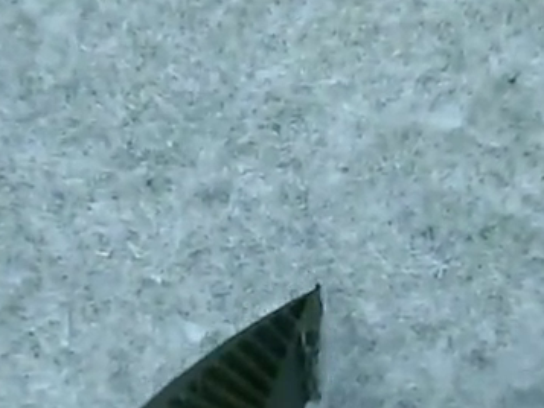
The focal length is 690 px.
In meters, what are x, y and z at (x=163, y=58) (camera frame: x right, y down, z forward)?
(-0.019, -0.026, 0.127)

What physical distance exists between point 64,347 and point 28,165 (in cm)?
3.8

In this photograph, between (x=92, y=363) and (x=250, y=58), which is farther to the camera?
(x=92, y=363)

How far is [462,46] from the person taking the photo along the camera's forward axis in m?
0.115

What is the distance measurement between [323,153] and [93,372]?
0.220 feet

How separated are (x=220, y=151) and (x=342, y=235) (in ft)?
0.090

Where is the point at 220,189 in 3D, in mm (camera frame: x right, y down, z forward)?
(-10, -3, 131)

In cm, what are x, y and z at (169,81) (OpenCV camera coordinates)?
(-1.8, -2.2, 12.8)

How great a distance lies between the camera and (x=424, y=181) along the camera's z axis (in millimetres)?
122

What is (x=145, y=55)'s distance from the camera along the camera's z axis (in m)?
0.128

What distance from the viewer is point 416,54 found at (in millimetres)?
117

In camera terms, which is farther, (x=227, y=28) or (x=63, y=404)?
(x=63, y=404)

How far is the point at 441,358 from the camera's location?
12.9 centimetres

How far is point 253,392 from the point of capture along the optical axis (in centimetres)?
10.3

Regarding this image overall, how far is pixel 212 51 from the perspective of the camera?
0.125 m

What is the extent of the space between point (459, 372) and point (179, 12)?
84mm

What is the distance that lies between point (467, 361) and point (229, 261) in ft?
0.163

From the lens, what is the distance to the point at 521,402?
0.128m

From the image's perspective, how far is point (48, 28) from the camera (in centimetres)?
13.0
